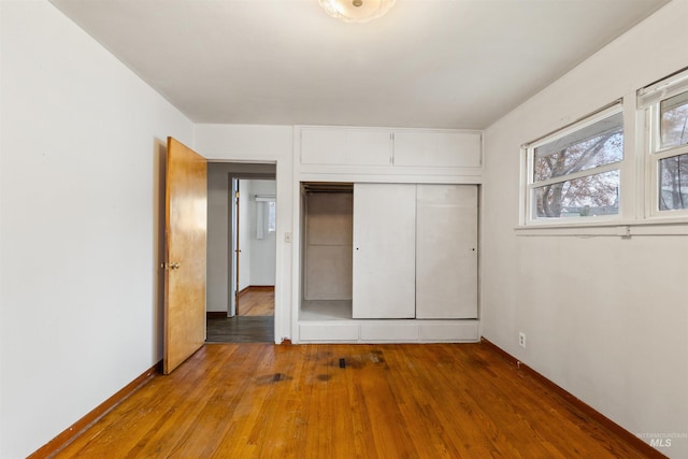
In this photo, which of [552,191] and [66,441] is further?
[552,191]

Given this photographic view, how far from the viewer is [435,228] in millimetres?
3482

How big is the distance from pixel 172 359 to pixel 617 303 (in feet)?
11.0

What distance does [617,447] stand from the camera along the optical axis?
5.73 feet

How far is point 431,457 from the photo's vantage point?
166 cm

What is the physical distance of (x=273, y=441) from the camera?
179 cm

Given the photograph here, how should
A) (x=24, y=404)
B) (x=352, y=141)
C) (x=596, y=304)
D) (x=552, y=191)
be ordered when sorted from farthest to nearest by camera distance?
(x=352, y=141) > (x=552, y=191) > (x=596, y=304) > (x=24, y=404)

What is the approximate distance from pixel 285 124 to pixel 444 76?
176cm

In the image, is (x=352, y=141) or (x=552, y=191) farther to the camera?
(x=352, y=141)

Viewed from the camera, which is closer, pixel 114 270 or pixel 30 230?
pixel 30 230

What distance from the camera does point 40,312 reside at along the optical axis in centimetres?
158

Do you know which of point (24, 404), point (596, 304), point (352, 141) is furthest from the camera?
point (352, 141)

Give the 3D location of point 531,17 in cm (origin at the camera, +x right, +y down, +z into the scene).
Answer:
(103, -116, 167)

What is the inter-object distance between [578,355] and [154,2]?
340 centimetres

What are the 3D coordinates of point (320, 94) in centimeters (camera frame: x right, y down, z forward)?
(-20, -116, 262)

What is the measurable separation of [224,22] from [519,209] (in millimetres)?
2756

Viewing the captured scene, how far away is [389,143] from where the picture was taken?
3434mm

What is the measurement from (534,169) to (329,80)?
200 cm

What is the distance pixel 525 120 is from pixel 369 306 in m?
2.39

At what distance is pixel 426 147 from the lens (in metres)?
3.45

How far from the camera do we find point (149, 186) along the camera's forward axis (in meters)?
2.57

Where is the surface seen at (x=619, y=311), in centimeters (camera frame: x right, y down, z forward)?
(167, 49, 185)

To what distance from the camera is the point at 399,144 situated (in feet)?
11.3
